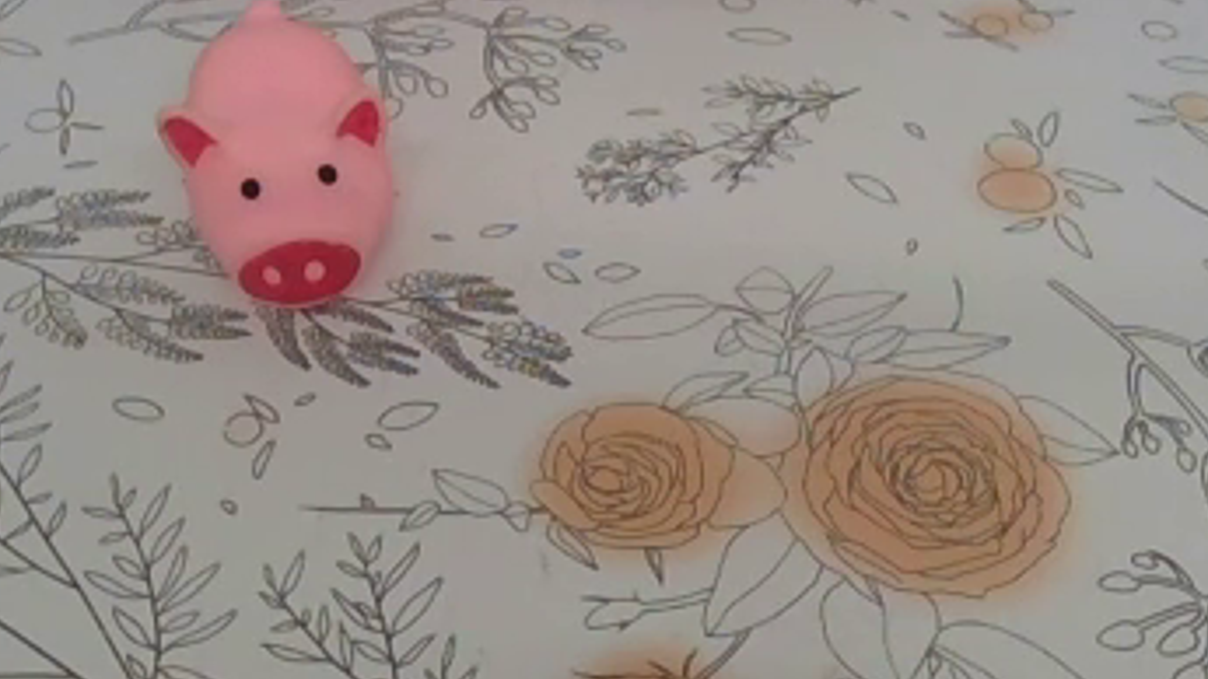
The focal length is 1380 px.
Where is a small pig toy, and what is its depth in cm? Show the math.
Position in the image: (281, 194)
Endpoints: (200, 61), (366, 256)
Span in pixels = √((366 - 200)² + (256 - 61)²) = 256 px
Actual span ≈ 4.0 cm
Distance from the camera = focal length · actual span / span in pixels = 1380 · 4.0 / 256 = 21.6 cm
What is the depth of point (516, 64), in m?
0.251
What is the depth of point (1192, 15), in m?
0.261
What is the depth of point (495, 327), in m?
0.212
